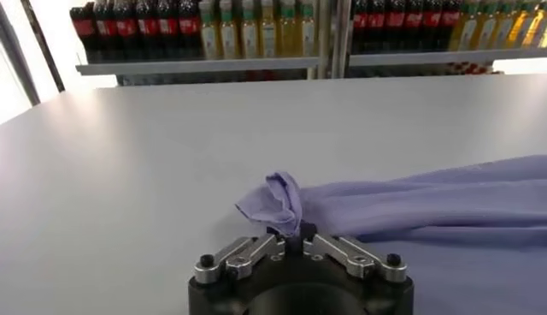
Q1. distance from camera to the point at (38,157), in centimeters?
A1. roughly 34.4cm

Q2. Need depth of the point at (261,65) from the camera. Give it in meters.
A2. roughly 1.052m

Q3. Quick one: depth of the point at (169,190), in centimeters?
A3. roughly 29.2cm

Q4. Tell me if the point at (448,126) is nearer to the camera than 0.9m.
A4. yep

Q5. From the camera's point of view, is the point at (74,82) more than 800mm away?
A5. yep

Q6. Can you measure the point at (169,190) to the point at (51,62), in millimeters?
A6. roughly 955mm

